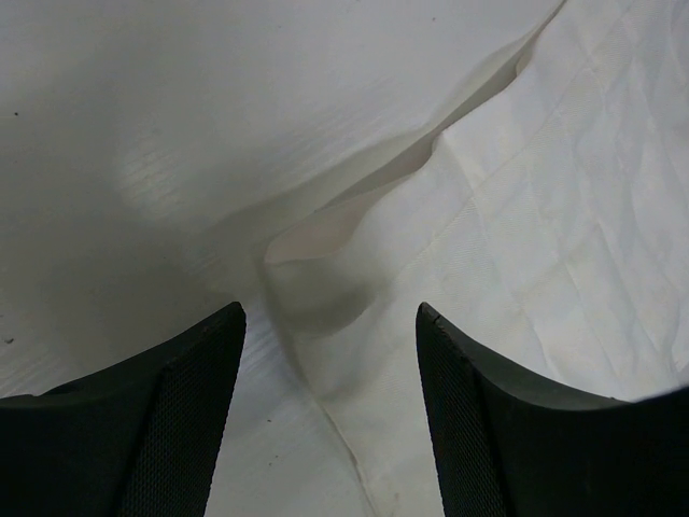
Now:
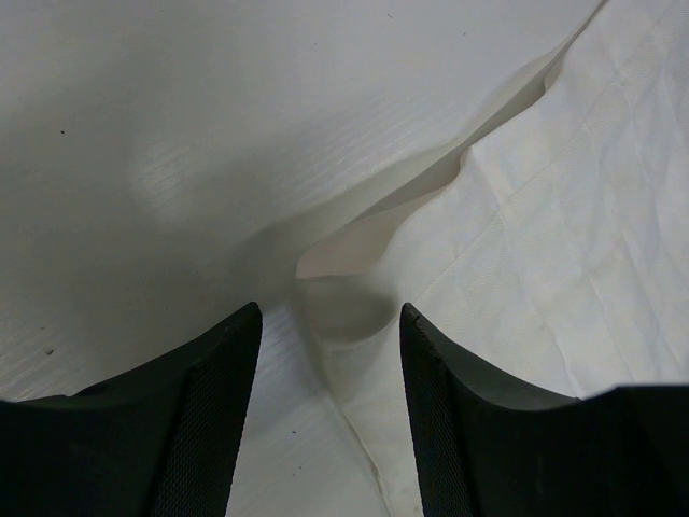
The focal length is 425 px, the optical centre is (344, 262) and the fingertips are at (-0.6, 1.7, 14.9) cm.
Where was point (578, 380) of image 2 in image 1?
[557, 367]
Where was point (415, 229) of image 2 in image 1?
[385, 214]
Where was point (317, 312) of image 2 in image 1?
[286, 296]
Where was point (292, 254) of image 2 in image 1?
[260, 240]
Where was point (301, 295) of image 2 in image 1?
[270, 279]
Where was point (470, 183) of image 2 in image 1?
[443, 167]
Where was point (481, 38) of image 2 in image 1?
[451, 23]
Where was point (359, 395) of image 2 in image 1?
[334, 382]
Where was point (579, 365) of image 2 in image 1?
[557, 352]
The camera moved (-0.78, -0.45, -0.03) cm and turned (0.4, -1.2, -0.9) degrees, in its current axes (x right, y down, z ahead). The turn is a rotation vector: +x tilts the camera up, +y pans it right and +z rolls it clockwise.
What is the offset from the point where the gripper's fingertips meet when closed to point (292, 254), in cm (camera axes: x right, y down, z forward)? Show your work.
In image 1: (260, 240)
Lens distortion: small
Without the rotation = (260, 240) rotated by (-0.4, 1.2, 0.9) degrees = (270, 242)
Disparity in x = 270 - 292 = -22 px
Pixels from centre = 270 - 344 = -74 px
Depth = (focal length * move right - pixels from centre * move ahead) / disparity = (425 * (-0.78) - (-74) * (-0.03)) / (-22) = (-331.5 - 2.22) / (-22) = -333.72 / (-22) = 15.2 cm
Right of the camera = (x - centre x) * depth / focal length = (292 - 344) * 15.2 / 425 = -1.9 cm
Down from the camera = (y - centre y) * depth / focal length = (254 - 262) * 15.2 / 425 = -0.3 cm
Offset = (right, down, depth) - fingertips = (-1.9, -0.3, 15.2) - (-0.6, 1.7, 14.9) = (-1.3, -2.0, 0.3) cm
Between the fingers? no
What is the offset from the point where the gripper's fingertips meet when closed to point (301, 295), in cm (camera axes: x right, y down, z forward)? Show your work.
In image 1: (270, 279)
Lens distortion: small
Without the rotation = (270, 279) rotated by (-0.4, 1.2, 0.9) degrees = (279, 281)
Disparity in x = 279 - 301 = -22 px
Pixels from centre = 279 - 344 = -65 px
Depth = (focal length * move right - pixels from centre * move ahead) / disparity = (425 * (-0.78) - (-65) * (-0.03)) / (-22) = (-331.5 - 1.95) / (-22) = -333.45 / (-22) = 15.2 cm
Right of the camera = (x - centre x) * depth / focal length = (301 - 344) * 15.2 / 425 = -1.5 cm
Down from the camera = (y - centre y) * depth / focal length = (295 - 262) * 15.2 / 425 = 1.2 cm
Offset = (right, down, depth) - fingertips = (-1.5, 1.2, 15.2) - (-0.6, 1.7, 14.9) = (-0.9, -0.5, 0.3) cm
Between the fingers? maybe
